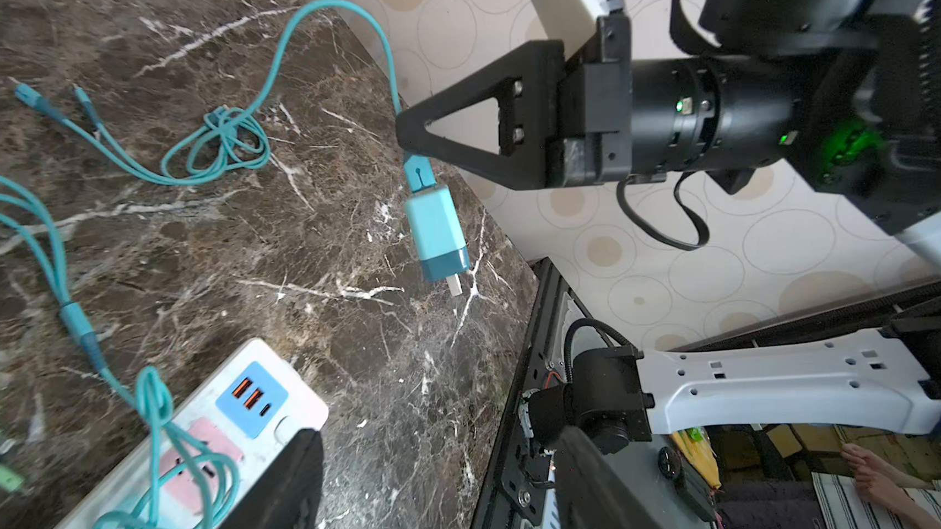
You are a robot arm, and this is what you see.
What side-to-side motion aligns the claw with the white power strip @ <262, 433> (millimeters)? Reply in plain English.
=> Close to 113 millimetres to the left.
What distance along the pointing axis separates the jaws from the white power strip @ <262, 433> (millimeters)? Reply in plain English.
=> The white power strip @ <262, 433>: 97 millimetres.
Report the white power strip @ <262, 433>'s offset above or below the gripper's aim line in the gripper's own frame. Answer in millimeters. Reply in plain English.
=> You'd move 126 millimetres down.
